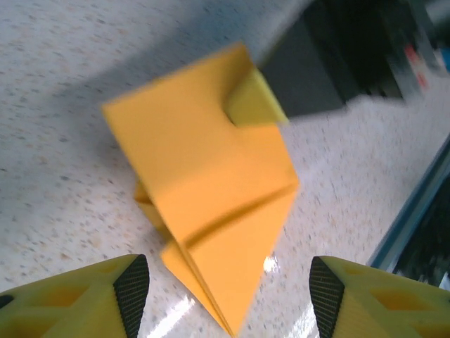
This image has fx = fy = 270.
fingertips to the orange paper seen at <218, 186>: 9cm
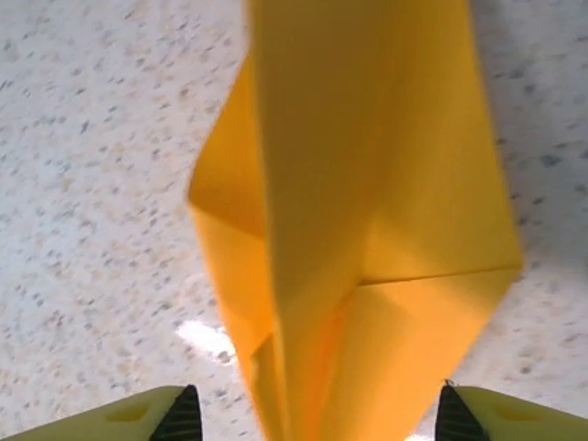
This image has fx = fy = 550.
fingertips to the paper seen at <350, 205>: 7cm
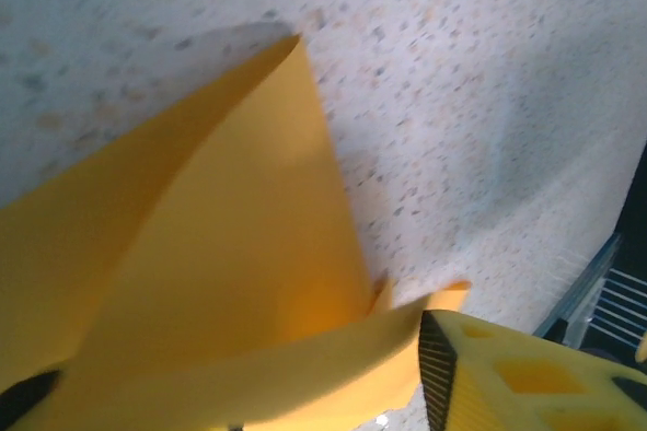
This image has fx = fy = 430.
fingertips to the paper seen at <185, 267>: 4cm
